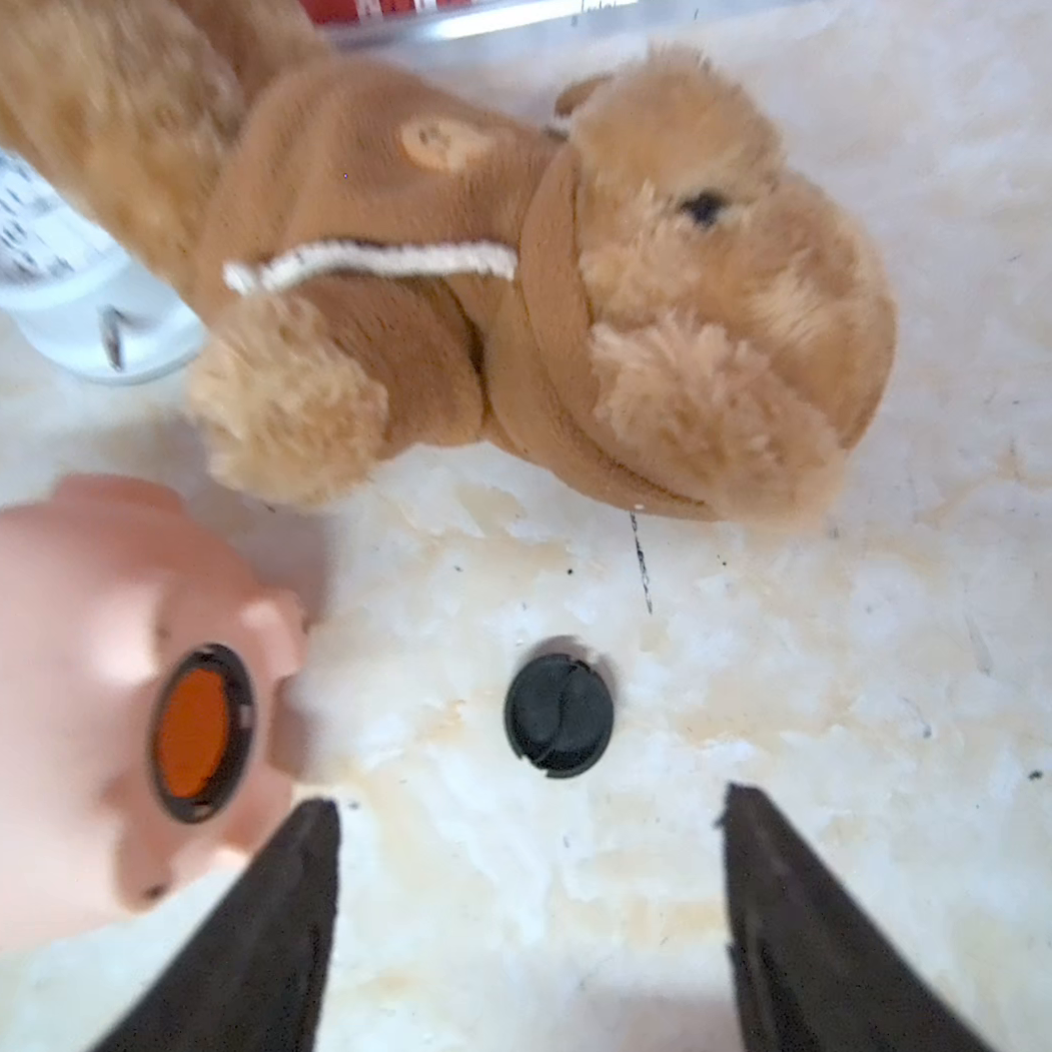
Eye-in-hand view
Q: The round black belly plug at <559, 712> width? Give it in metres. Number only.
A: 0.036
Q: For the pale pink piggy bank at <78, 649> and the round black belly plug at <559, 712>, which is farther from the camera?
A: round black belly plug
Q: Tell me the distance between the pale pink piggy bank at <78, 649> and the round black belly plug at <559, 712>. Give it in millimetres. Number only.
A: 139
